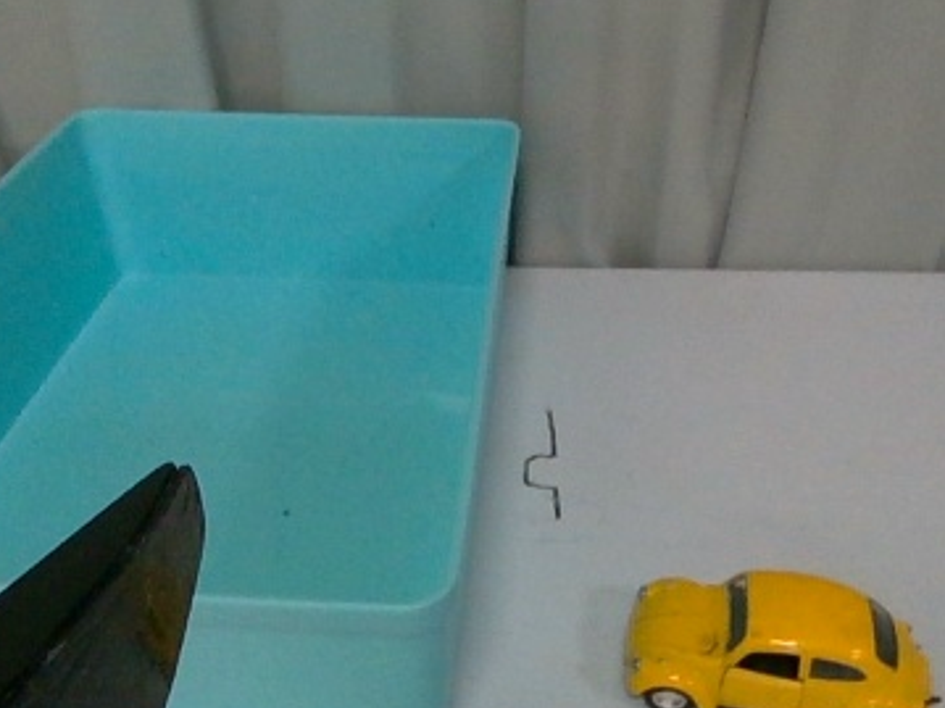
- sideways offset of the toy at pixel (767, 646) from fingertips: 7.7 centimetres right
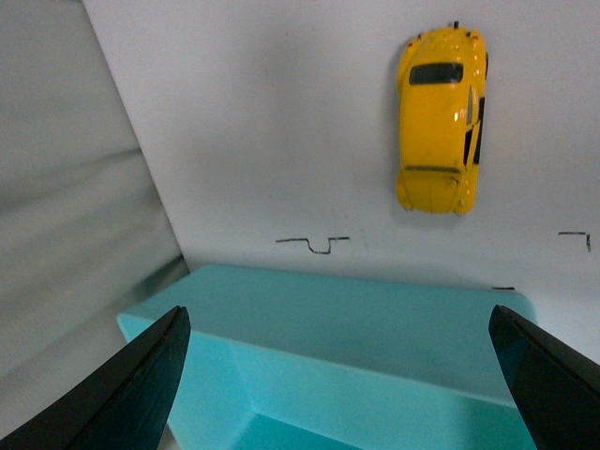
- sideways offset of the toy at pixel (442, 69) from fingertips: 6.3 centimetres right
